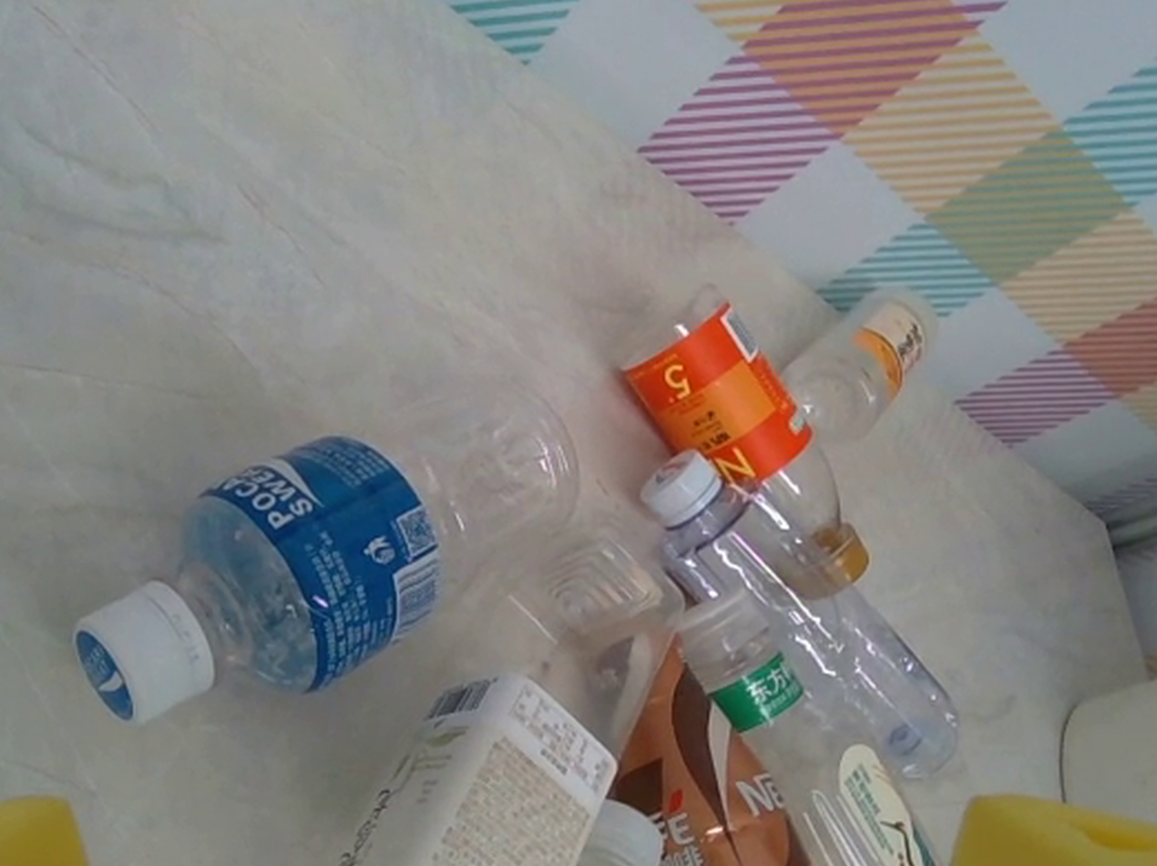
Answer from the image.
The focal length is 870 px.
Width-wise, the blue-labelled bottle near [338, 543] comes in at 60 millimeters.
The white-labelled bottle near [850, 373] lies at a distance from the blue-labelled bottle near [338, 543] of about 352 millimeters.
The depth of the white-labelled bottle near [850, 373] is 475 millimeters.
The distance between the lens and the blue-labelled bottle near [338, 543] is 223 millimeters.
